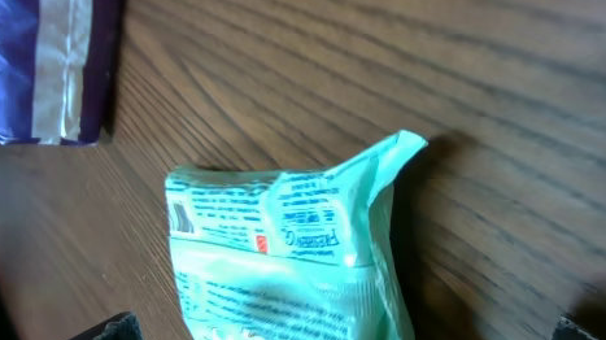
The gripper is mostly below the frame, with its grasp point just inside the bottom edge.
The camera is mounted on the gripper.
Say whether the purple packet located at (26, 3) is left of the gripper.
yes
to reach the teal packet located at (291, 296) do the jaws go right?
no
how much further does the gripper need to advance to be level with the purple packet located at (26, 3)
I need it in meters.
0.130 meters or so.
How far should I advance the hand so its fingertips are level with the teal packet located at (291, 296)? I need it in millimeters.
22 millimeters from the fingertips.
